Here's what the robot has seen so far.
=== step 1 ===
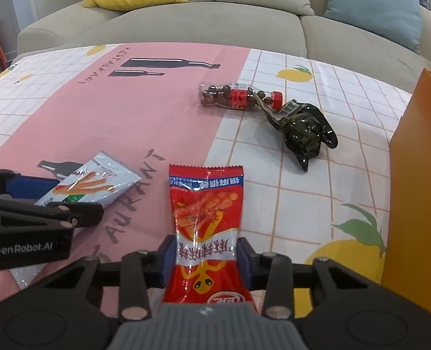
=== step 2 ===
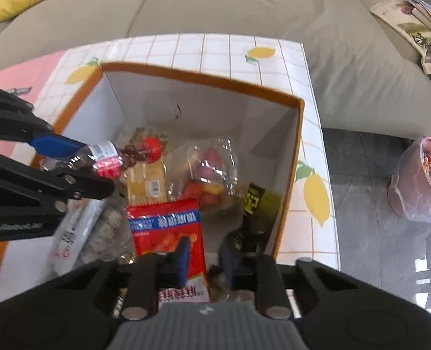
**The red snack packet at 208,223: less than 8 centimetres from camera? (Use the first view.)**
no

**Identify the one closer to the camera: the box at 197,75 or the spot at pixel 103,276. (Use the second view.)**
Should be the spot at pixel 103,276.

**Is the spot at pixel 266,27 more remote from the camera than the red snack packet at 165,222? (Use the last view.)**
yes

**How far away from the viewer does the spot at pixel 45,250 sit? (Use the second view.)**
I'd say 21.1 centimetres.

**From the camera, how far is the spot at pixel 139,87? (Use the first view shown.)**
It's roughly 32.8 centimetres from the lens.

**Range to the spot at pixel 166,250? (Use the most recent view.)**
Looks like 20.0 centimetres.

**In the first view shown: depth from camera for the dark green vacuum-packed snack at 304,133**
22.4 centimetres from the camera.

